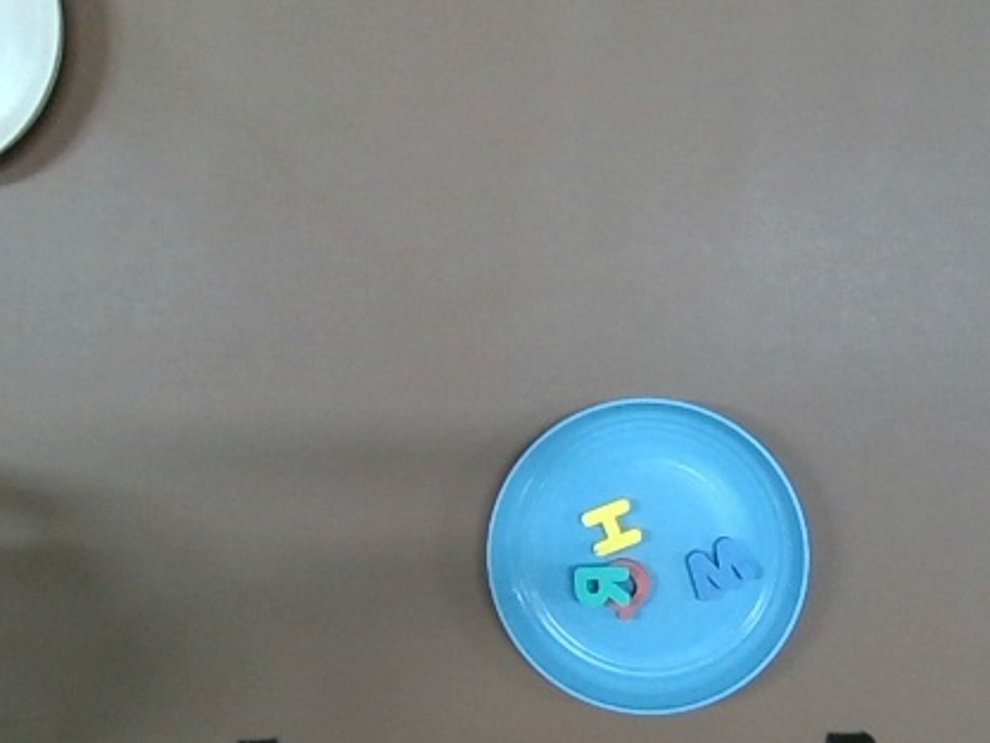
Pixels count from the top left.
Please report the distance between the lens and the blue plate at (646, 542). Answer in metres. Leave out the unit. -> 0.580
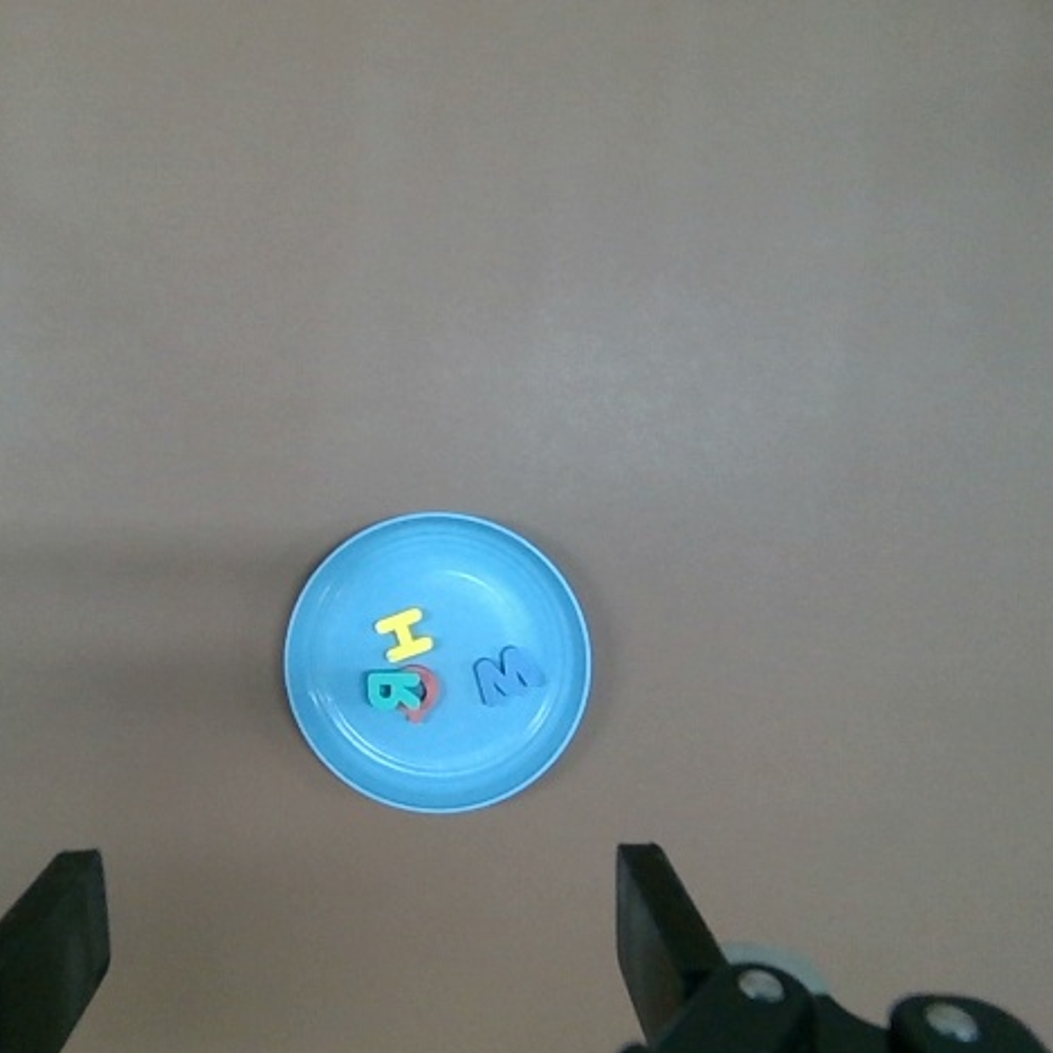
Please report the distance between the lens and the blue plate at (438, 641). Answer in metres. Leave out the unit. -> 0.576
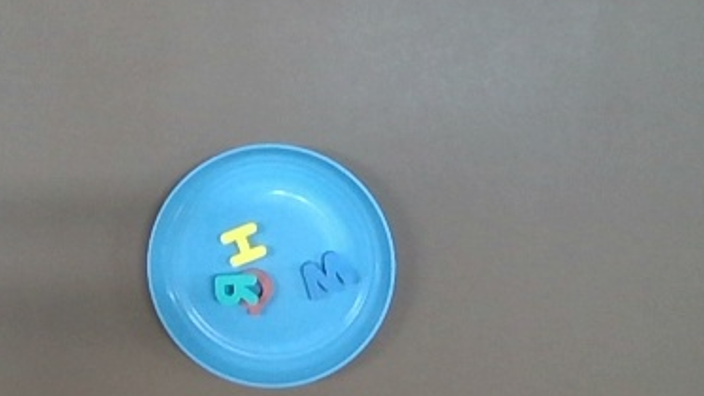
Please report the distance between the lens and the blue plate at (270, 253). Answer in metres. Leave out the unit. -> 0.598
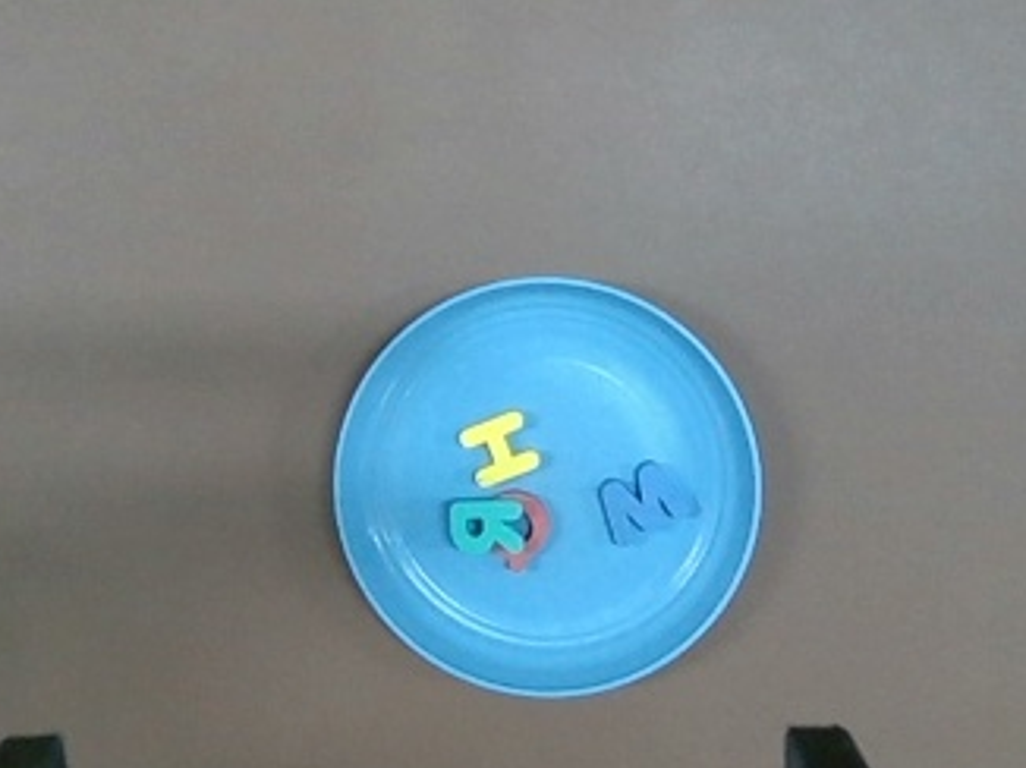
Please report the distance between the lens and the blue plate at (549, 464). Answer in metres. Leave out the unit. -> 0.579
